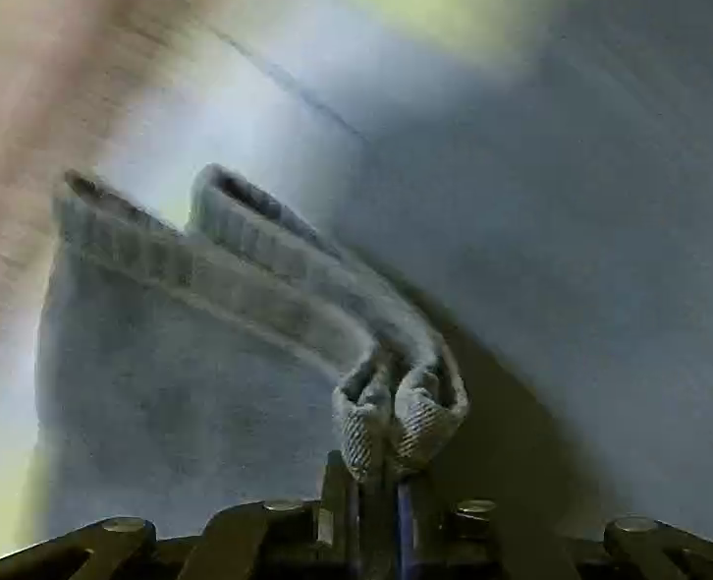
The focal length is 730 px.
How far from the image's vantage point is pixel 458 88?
0.213 m

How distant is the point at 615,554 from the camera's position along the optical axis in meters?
0.084

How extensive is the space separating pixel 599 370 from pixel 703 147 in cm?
5.5

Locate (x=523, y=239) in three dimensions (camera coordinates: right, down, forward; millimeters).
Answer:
(42, -13, 183)

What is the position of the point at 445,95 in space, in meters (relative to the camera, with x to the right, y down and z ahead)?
(0.026, -0.058, 0.216)

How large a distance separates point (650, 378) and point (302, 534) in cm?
8.4

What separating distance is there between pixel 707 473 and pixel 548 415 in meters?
0.044

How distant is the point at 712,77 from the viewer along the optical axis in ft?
0.505

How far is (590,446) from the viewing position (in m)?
0.151

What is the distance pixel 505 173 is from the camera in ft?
0.628

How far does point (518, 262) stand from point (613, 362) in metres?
0.040

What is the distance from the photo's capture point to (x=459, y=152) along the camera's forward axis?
20.4cm

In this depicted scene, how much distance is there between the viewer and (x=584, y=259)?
0.169 meters

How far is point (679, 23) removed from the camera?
0.543ft

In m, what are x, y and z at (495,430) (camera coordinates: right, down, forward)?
(0.033, 0.033, 0.172)

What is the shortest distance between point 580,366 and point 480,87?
0.088 meters

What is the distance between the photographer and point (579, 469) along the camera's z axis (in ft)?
0.495
